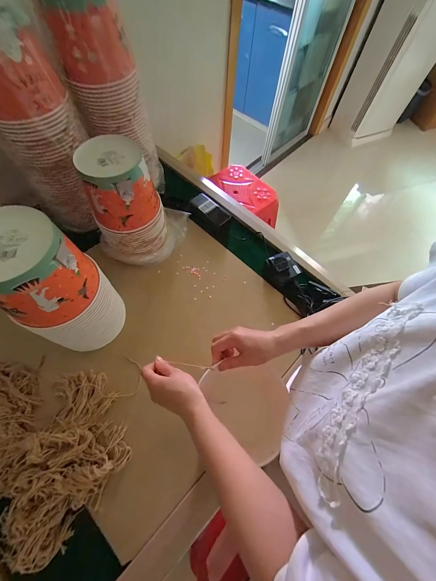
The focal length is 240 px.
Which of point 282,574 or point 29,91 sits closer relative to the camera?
point 282,574

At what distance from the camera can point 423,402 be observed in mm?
195

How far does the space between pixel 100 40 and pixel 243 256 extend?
0.539 meters

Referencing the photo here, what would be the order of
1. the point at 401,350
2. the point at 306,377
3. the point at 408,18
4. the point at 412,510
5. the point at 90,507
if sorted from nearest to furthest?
1. the point at 412,510
2. the point at 401,350
3. the point at 306,377
4. the point at 90,507
5. the point at 408,18

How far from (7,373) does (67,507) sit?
28.1 centimetres

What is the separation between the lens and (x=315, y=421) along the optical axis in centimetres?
30.1

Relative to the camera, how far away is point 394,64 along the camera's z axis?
67.28 inches

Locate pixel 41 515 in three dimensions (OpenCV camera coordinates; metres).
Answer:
(-0.289, 0.368, 0.401)

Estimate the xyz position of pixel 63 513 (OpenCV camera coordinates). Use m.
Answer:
(-0.264, 0.381, 0.420)

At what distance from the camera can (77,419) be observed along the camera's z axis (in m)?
0.481

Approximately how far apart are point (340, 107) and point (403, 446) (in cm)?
257.4

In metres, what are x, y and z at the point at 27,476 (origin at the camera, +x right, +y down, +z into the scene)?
(-0.322, 0.315, 0.415)

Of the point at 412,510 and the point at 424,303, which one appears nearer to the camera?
the point at 412,510

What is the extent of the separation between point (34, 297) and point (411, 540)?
45.3 centimetres

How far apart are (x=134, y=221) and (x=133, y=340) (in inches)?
10.84

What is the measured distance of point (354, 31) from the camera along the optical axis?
1408 millimetres

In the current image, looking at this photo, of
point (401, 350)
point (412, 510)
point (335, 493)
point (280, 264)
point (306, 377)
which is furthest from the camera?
point (280, 264)

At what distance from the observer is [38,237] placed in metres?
0.344

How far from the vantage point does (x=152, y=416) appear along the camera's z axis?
0.516 meters

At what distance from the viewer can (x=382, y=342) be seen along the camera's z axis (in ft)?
0.890

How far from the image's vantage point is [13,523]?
15.40 inches

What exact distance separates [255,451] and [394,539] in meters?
0.322
